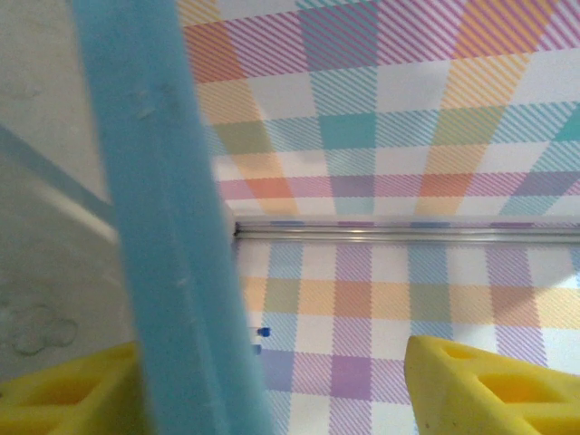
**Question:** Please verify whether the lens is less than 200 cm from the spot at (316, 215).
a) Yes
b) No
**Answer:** a)

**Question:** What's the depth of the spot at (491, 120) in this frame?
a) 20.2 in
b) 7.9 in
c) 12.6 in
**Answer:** a)

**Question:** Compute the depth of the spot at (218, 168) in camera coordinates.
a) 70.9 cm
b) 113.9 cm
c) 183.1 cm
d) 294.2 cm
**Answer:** a)

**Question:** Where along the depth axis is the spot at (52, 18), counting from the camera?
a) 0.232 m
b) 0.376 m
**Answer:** b)

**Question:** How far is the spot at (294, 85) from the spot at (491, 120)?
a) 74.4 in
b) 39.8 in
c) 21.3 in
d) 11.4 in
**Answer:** d)

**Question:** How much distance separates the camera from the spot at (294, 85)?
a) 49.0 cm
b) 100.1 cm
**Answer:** a)

